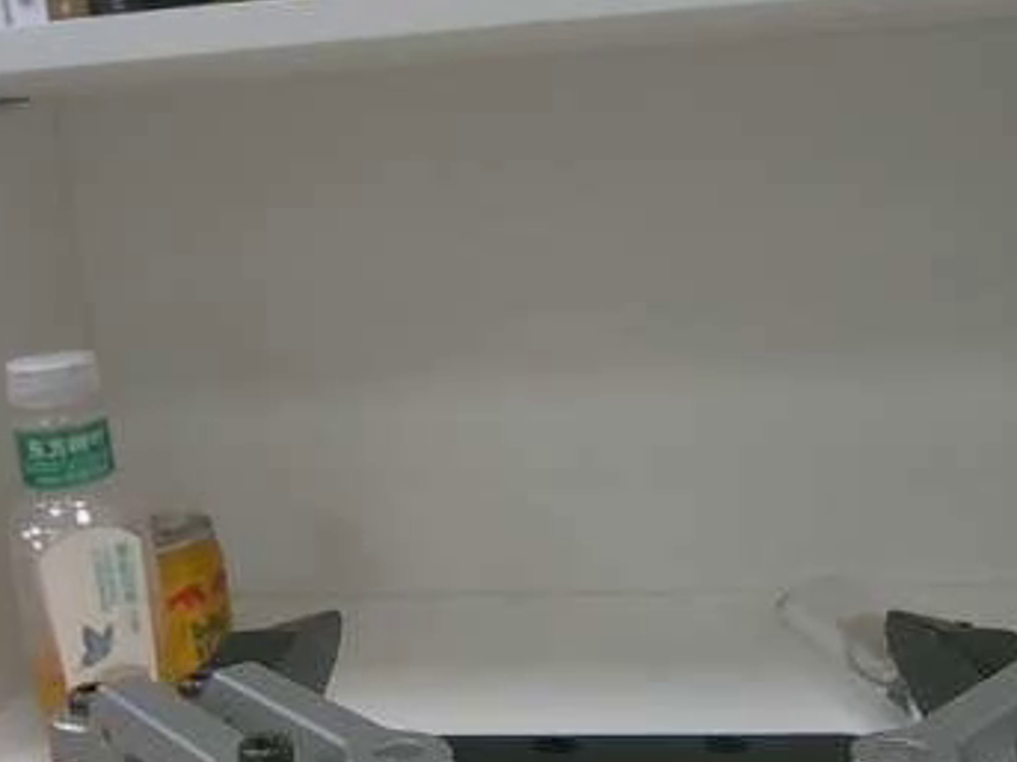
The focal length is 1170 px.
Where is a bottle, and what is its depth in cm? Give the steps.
Location: (81, 558)
Edges: (14, 539), (128, 520)
Size in pixels = sqrt((128 - 14)^2 + (539 - 520)^2) = 116 px
True size ≈ 5.1 cm
Depth = focal length * true size / size in pixels = 1170 * 5.1 / 116 = 51.4 cm
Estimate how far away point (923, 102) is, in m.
0.63
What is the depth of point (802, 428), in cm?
68.4
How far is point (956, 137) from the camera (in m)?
0.64
